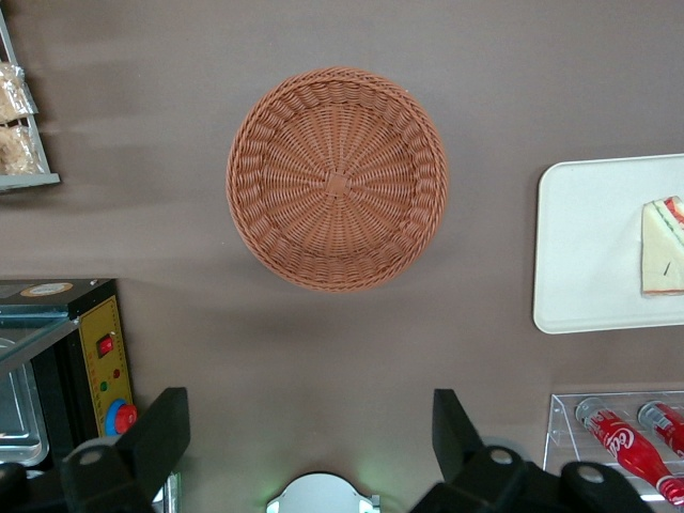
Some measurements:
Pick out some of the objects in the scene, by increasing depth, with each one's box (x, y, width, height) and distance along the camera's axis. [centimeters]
- black and yellow machine: [0, 279, 137, 190]; 53.1 cm
- gray rack: [0, 10, 60, 182]; 57.0 cm
- red soda bottle: [575, 398, 109, 108]; 58.1 cm
- round wicker basket: [227, 67, 221, 225]; 58.8 cm
- sandwich: [641, 197, 43, 98]; 60.1 cm
- white rectangular tray: [533, 154, 151, 179]; 63.7 cm
- clear plastic tray: [543, 391, 141, 122]; 71.2 cm

